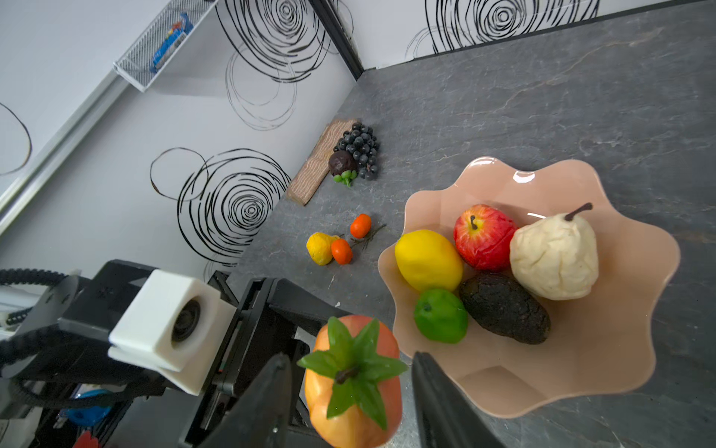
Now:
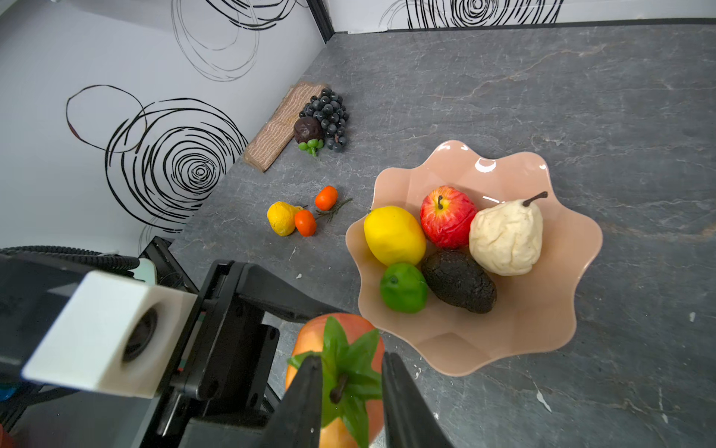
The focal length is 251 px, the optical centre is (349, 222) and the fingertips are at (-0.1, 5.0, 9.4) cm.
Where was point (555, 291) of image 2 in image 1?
[625, 318]
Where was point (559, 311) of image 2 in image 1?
[632, 342]
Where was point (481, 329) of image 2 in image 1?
[535, 363]
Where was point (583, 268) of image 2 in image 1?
[660, 289]
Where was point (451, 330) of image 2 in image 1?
[499, 364]
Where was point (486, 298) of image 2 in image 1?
[535, 326]
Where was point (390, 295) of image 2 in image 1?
[424, 323]
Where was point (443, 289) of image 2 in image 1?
[484, 316]
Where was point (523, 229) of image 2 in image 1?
[568, 246]
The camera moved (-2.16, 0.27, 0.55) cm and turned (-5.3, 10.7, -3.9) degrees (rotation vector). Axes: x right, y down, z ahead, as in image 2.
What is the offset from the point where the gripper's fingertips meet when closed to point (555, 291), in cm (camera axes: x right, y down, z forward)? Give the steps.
In image 1: (625, 318)
Lens distortion: small
Corrected for the turn = (625, 318) rotated by (5.3, -10.7, 3.9) degrees = (528, 293)
Parallax in x = 528 - 555 = -27 px
Pixels from centre = 528 - 349 = 179 px
Depth = (focal length · move right - pixels from centre · move ahead) / parallax = (251 · (-2.16) - 179 · 0.55) / (-27) = (-542.16 - 98.45) / (-27) = -640.61 / (-27) = 23.7 cm
Right of the camera ≈ 19.6 cm
Down from the camera ≈ 6.2 cm
From the fingertips = (right, down, depth) - fingertips = (19.6, 6.2, 23.7) - (-0.1, 5.0, 9.4) = (19.7, 1.2, 14.3) cm
Between the fingers? no
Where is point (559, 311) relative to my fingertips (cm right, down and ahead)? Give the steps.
In image 1: (632, 342)
Lens distortion: small
Corrected for the turn = (632, 342) rotated by (5.3, -10.7, 3.9) degrees = (530, 312)
Parallax in x = 530 - 559 = -29 px
Pixels from centre = 530 - 349 = 181 px
Depth = (focal length · move right - pixels from centre · move ahead) / parallax = (251 · (-2.16) - 181 · 0.55) / (-29) = (-542.16 - 99.55) / (-29) = -641.71 / (-29) = 22.1 cm
Right of the camera ≈ 18.5 cm
Down from the camera ≈ 7.4 cm
From the fingertips = (right, down, depth) - fingertips = (18.5, 7.4, 22.1) - (-0.1, 5.0, 9.4) = (18.6, 2.4, 12.7) cm
Between the fingers? no
